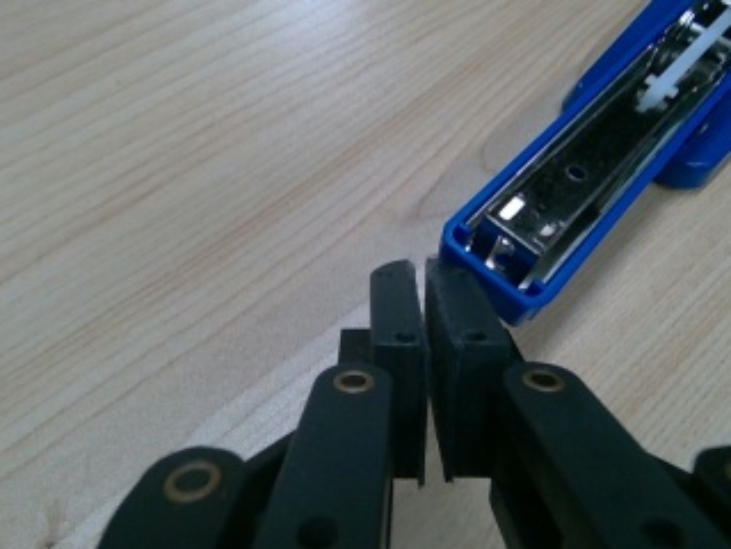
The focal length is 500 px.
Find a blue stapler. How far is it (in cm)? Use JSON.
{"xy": [702, 62], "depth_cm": 12.8}
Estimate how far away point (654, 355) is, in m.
0.13
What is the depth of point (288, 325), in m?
0.13
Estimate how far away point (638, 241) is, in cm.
14.1
